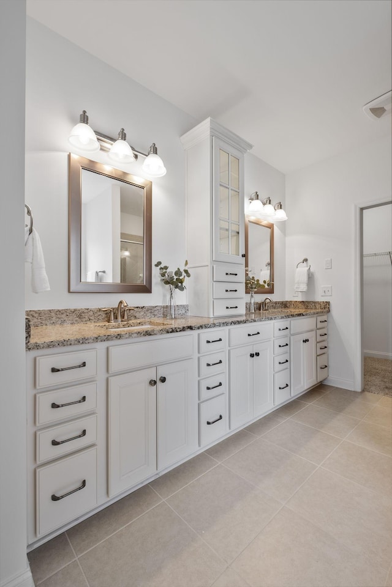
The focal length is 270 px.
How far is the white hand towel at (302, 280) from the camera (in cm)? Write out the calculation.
Opposite edges: (299, 265), (298, 292)
Actual size ≈ 32.5 cm
Apparent size = √((299 − 298)² + (292 − 265)²) = 27 px
Depth = focal length × actual size ÷ apparent size = 270 × 32.5 ÷ 27 = 325.0 cm
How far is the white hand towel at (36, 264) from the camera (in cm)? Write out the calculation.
Opposite edges: (28, 227), (41, 293)
Actual size ≈ 31.6 cm
Apparent size = √((41 − 28)² + (293 − 227)²) = 67 px
Depth = focal length × actual size ÷ apparent size = 270 × 31.6 ÷ 67 = 127.3 cm
